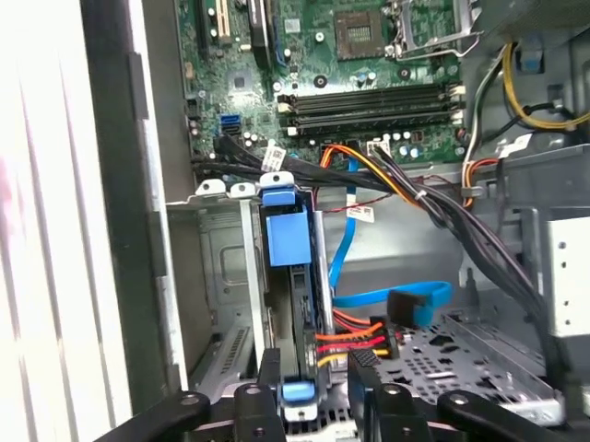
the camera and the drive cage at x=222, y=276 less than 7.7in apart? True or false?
False.

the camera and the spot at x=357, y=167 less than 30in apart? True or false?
True.

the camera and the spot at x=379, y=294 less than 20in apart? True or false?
True.

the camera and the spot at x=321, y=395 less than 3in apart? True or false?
False.

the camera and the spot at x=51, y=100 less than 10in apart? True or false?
True.

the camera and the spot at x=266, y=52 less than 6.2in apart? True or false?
False.

